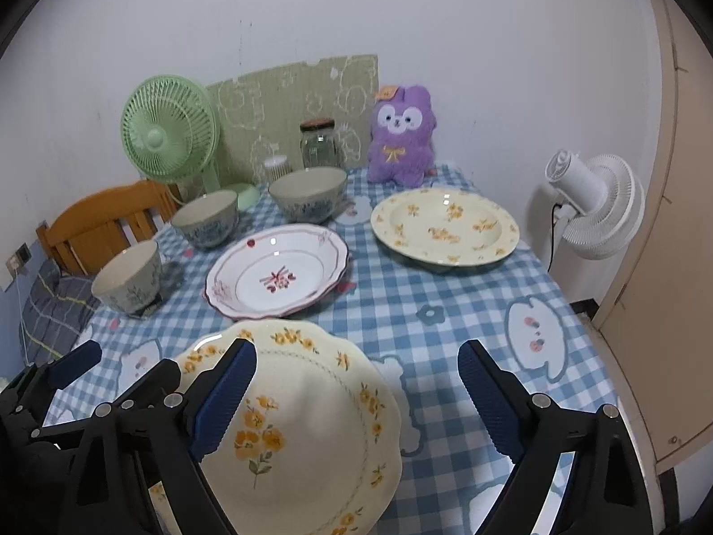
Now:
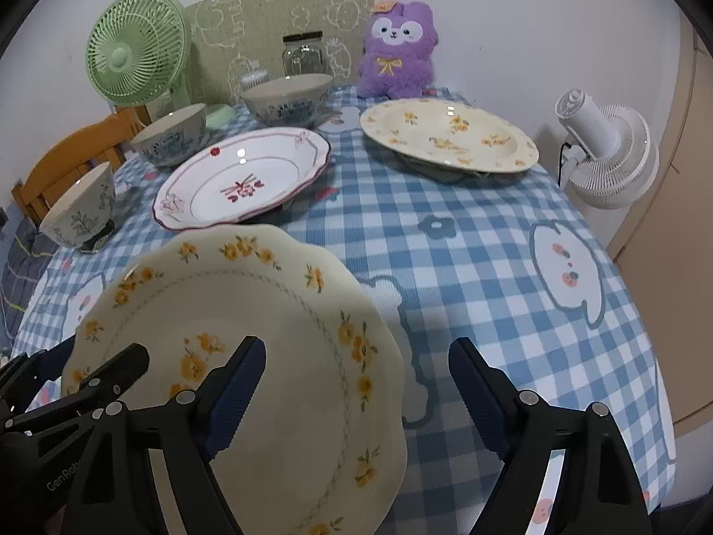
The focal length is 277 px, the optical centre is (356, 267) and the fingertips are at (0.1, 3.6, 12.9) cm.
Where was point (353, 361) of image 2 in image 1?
[369, 413]
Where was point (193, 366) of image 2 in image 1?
[255, 418]
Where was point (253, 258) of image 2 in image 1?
[298, 344]
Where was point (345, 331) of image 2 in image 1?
[364, 395]
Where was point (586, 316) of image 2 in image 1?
[547, 374]
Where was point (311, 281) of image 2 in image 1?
[341, 362]
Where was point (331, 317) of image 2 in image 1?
[354, 386]
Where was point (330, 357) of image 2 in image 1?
[354, 411]
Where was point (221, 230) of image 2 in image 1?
[272, 322]
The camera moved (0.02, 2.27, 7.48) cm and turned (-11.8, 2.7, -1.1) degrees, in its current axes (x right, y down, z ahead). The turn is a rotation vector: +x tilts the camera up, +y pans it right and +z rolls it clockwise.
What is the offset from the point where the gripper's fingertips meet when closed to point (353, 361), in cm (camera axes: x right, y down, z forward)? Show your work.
Match in image 1: (369, 413)
Lens distortion: too large to triangulate
Depth by eye: about 11.9 cm
Right of the camera: about -0.1 cm
Down from the camera: about 4.2 cm
From the fingertips = (right, down, depth) - fingertips = (-0.1, 4.2, 11.9) - (0.1, 3.6, 12.9) = (-0.2, 0.6, -1.0) cm
If I closed now, would that point be between the fingertips? yes
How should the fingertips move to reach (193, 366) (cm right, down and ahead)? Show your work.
Match in image 1: (255, 418)
Lens distortion: too large to triangulate
Depth by eye: about 13.4 cm
Right of the camera: about -9.5 cm
Down from the camera: about 5.7 cm
From the fingertips = (right, down, depth) - fingertips = (-9.5, 5.7, 13.4) - (0.1, 3.6, 12.9) = (-9.6, 2.1, 0.5) cm
If I closed now, would that point be between the fingertips? no
